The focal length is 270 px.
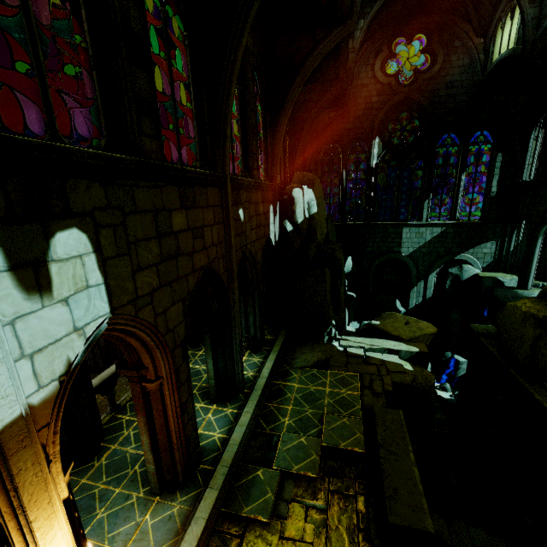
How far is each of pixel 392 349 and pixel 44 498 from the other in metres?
12.0

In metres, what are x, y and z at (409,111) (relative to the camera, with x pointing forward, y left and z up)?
(20.98, -10.46, 12.43)

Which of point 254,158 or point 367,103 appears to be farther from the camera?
point 367,103

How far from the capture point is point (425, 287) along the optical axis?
23.8 meters

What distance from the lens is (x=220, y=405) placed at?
348 inches

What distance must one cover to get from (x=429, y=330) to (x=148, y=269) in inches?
516

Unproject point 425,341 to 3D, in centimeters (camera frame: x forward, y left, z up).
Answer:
(1286, -713, -319)

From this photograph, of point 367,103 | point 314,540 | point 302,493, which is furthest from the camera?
point 367,103

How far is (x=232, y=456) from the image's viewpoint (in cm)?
689

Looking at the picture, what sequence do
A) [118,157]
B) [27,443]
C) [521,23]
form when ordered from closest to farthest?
[27,443] → [118,157] → [521,23]

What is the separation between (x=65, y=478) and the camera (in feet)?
11.7

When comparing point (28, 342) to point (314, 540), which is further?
point (314, 540)

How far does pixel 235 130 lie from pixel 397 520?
1150 cm

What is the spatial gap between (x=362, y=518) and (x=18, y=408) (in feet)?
22.4

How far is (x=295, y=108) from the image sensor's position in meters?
17.2

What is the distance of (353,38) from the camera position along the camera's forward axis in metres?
15.5

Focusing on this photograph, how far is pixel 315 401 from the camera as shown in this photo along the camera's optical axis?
929cm

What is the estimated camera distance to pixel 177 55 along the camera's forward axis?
694 centimetres

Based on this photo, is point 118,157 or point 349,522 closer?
point 118,157

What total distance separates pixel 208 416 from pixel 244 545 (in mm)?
3405

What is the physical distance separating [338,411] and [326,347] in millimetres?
3837

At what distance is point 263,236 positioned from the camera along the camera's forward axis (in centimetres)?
1171

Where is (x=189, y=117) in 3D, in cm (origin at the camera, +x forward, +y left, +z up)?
(675, 208, 385)
